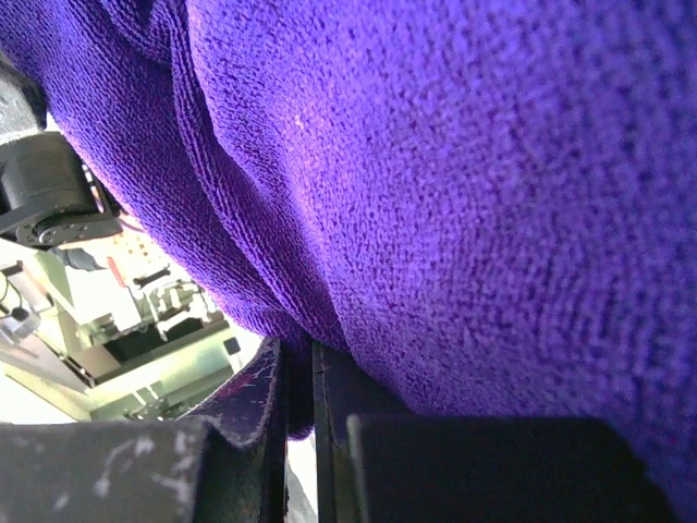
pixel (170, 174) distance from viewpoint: 12 cm
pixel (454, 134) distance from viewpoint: 6 cm
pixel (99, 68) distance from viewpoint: 11 cm
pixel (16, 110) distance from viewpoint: 12 cm
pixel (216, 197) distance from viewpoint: 12 cm
